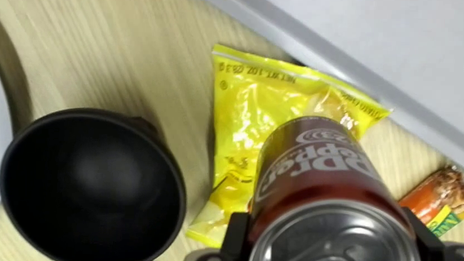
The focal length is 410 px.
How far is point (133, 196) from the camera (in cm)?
32.5
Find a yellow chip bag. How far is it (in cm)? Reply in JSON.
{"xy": [246, 114], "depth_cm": 28.1}
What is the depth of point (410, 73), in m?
0.30
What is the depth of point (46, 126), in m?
0.25
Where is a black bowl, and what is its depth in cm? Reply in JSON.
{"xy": [93, 187], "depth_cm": 32.0}
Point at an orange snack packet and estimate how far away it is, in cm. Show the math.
Pixel: (432, 200)
Opposite edges: (424, 178), (458, 222)
Size in pixels = √((458 − 424)² + (222 − 178)²) = 56 px
Physical size ≈ 4.5 cm
Depth = focal length × physical size ÷ size in pixels = 410 × 4.5 ÷ 56 = 32.9 cm
